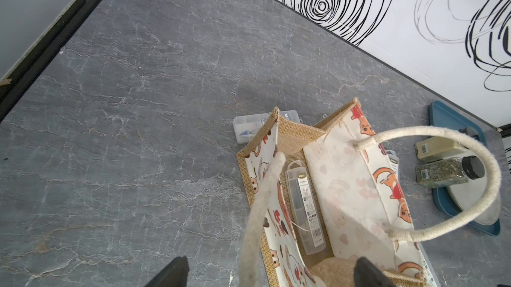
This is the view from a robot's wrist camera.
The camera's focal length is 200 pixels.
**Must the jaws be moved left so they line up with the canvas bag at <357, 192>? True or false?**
false

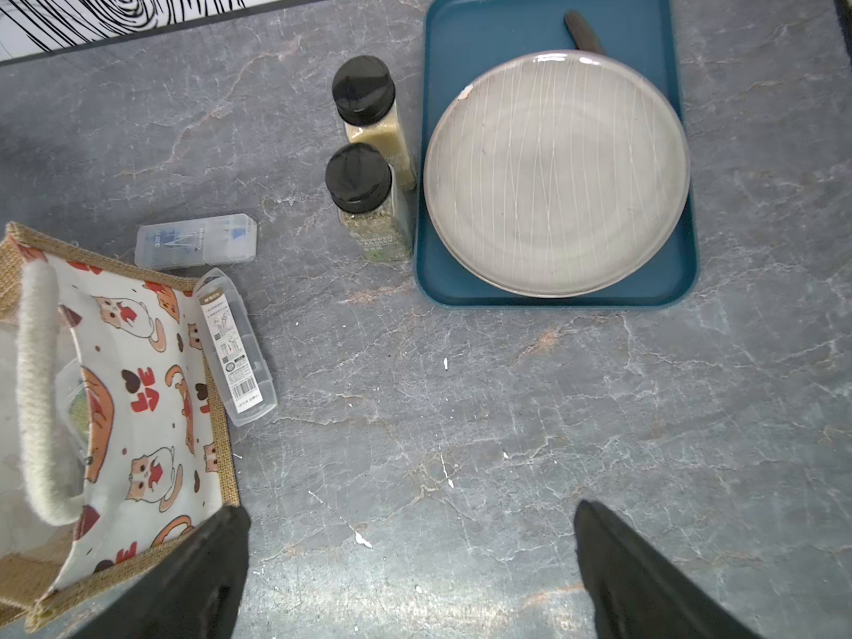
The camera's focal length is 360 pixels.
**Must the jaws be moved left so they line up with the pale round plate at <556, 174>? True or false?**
false

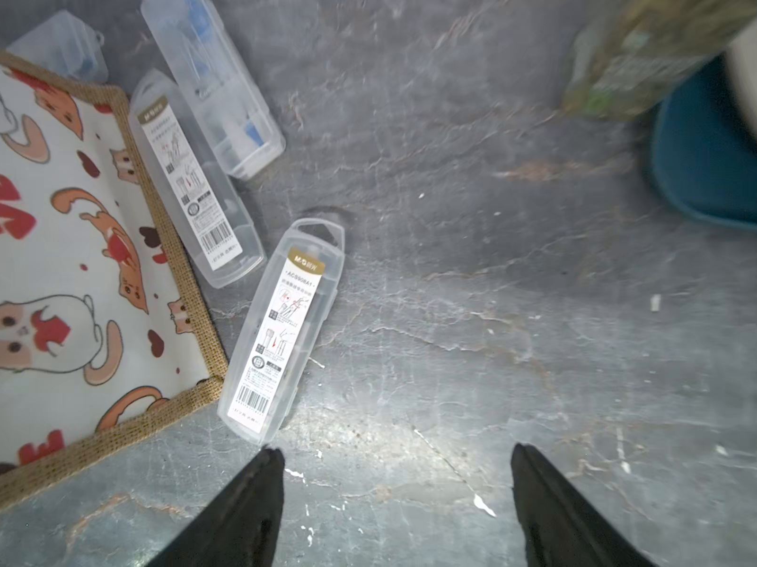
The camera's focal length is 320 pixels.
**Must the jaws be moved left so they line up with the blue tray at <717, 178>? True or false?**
false

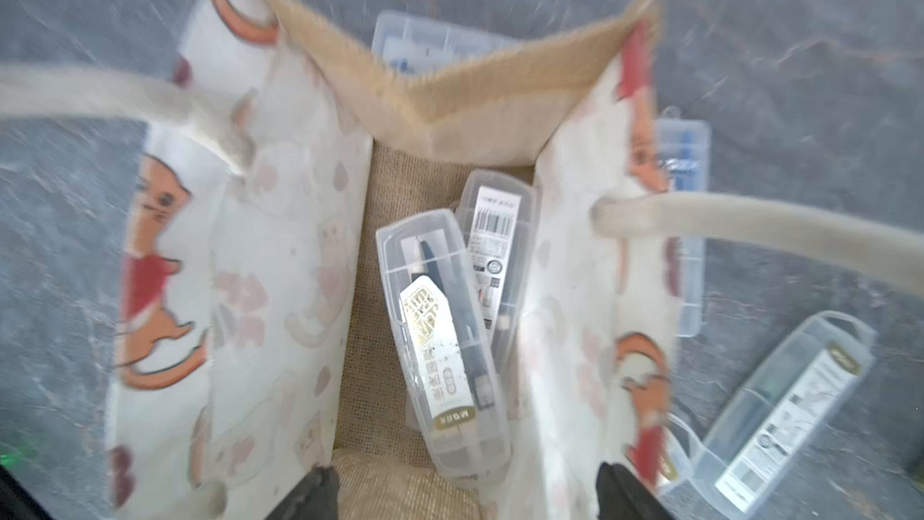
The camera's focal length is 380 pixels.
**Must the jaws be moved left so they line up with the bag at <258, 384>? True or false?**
true

